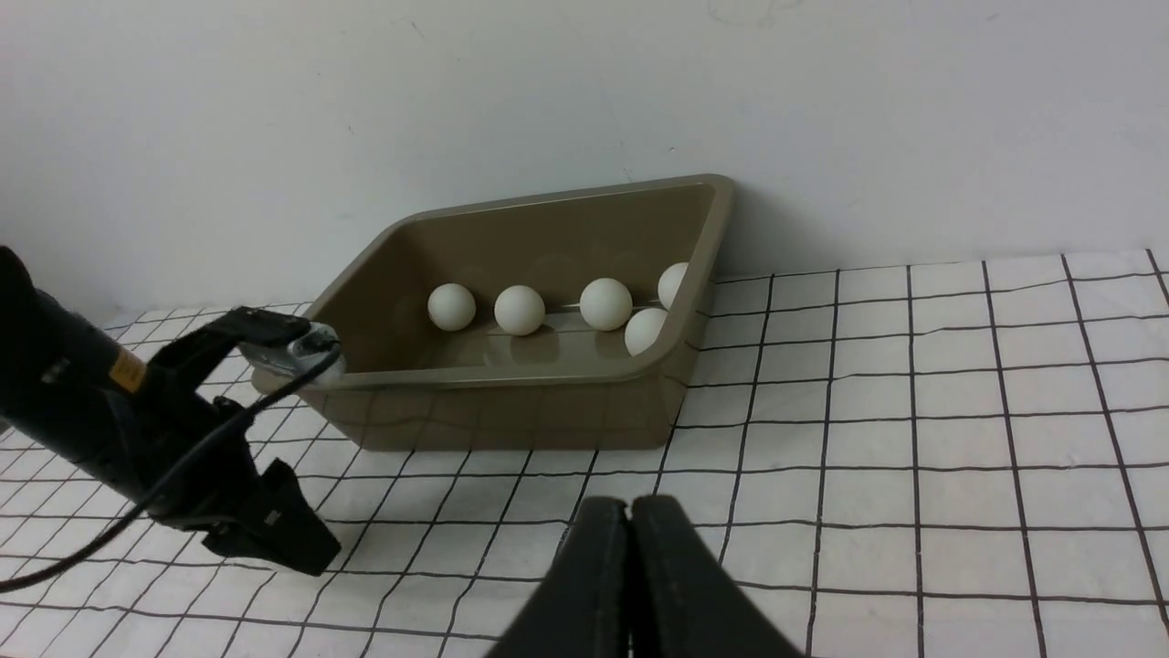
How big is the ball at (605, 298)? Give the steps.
Real size ≈ 3.9 cm
Opposite edges: (605, 278), (605, 330)
Size in the image = 330 - 278 = 52 px
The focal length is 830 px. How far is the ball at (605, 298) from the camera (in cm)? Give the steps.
Depth = focal length × real size / size in the image = 830 × 3.9 / 52 = 62.2 cm
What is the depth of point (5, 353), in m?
0.350
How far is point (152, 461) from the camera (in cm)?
40.1
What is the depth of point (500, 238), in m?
0.665
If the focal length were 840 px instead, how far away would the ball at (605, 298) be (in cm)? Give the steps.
Depth = focal length × real size / size in the image = 840 × 3.9 / 52 = 63.0 cm
